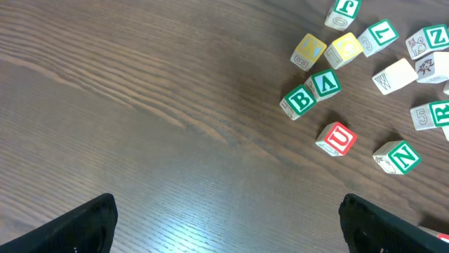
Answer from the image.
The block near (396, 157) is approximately 4.1 centimetres in width.
